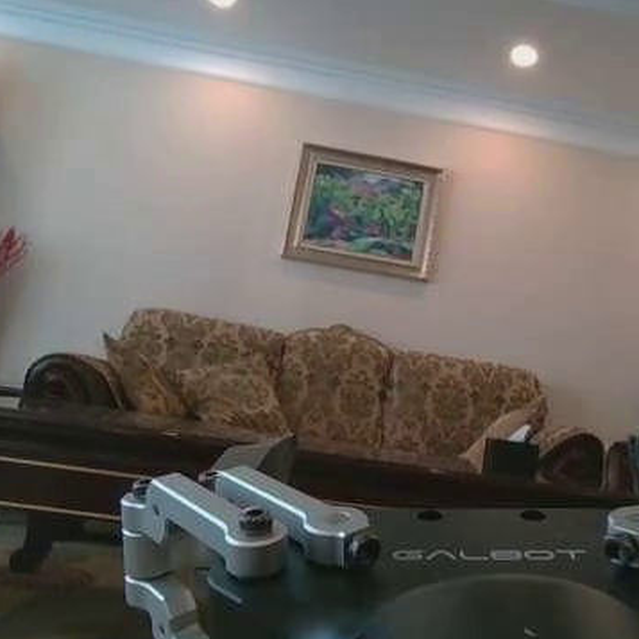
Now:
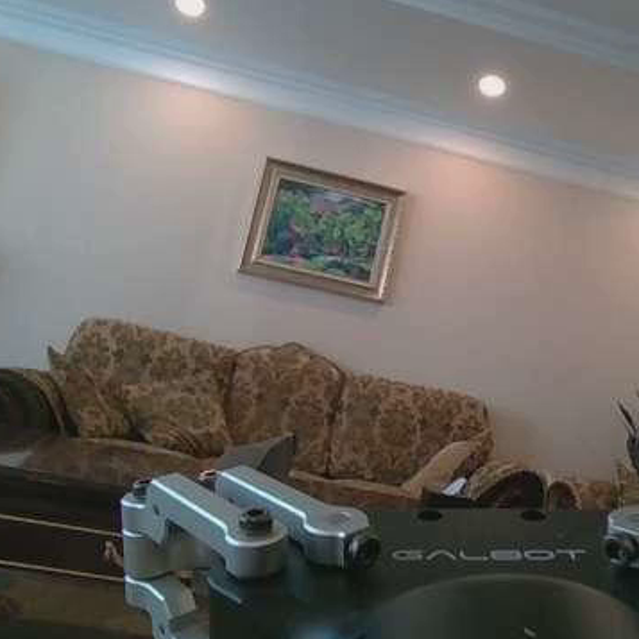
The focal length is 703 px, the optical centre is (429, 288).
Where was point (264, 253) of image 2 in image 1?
[306, 237]
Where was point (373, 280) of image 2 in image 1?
[415, 258]
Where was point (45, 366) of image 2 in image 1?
[102, 352]
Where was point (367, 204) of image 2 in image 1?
[405, 184]
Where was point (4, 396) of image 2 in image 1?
[65, 380]
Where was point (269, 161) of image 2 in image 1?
[306, 147]
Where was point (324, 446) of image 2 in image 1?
[377, 423]
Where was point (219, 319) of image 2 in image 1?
[265, 305]
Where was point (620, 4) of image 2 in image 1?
out of view
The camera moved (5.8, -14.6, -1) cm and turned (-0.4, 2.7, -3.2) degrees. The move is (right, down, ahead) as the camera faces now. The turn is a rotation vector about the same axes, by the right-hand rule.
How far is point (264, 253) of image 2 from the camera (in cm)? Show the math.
Match in image 1: (306, 237)
Lens distortion: small
Without the rotation = (306, 237) rotated by (0.4, -2.7, 3.2) degrees = (275, 224)
Shift in y = 224 - 253 = -29 px
Pixels from centre = 224 - 288 = -64 px
Depth = (focal length · move down - pixels from centre · move ahead) / shift = (703 · (-14.6) - (-64) · (-1)) / (-29) = (-10263.8 - 64) / (-29) = -10327.8 / (-29) = 356.1 cm
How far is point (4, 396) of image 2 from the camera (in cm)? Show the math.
Match in image 1: (65, 380)
Lens distortion: small
Without the rotation = (65, 380) rotated by (0.4, -2.7, 3.2) degrees = (18, 355)
Shift in y = 355 - 396 = -41 px
Pixels from centre = 355 - 288 = 67 px
Depth = (focal length · move down - pixels from centre · move ahead) / shift = (703 · (-14.6) - 67 · (-1)) / (-41) = (-10263.8 - (-67)) / (-41) = -10196.8 / (-41) = 248.7 cm
